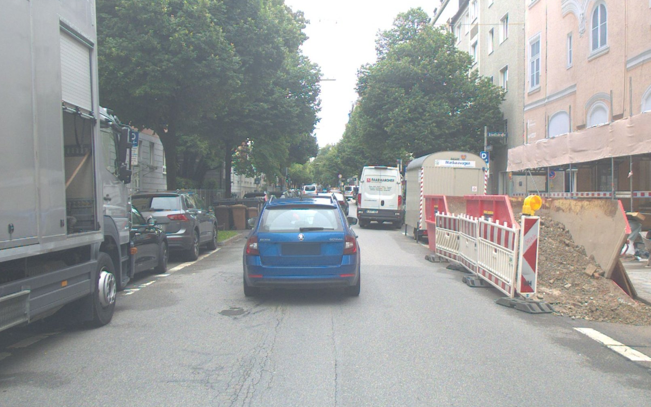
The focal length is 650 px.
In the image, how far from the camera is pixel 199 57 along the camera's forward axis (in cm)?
1871

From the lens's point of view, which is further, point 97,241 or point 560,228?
point 560,228

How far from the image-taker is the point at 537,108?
26.6m

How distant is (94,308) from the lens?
7.26 metres

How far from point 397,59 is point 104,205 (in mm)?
30849

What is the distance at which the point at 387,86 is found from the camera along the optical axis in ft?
113

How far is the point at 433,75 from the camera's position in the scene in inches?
1342

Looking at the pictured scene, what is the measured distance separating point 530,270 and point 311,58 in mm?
24911

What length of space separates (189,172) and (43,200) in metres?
46.5

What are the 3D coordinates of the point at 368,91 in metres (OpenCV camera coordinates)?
(2.32, -5.72, 35.00)

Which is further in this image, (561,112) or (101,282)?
(561,112)

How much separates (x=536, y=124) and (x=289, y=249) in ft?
66.8

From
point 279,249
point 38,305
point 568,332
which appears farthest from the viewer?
point 279,249

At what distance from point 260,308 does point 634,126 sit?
1220 centimetres

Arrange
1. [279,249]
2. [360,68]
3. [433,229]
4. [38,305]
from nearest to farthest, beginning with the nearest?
[38,305] → [279,249] → [433,229] → [360,68]

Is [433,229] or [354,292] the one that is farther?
[433,229]

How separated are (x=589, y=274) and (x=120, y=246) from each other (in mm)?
7228

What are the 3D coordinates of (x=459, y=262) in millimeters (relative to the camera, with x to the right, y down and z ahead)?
(2822, 1191, 13821)

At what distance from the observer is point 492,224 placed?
427 inches

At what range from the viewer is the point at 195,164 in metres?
51.4

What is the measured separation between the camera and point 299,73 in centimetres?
3175

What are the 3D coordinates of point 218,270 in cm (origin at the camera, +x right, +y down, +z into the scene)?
(-214, 127, 1302)

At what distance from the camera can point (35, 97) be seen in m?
5.56
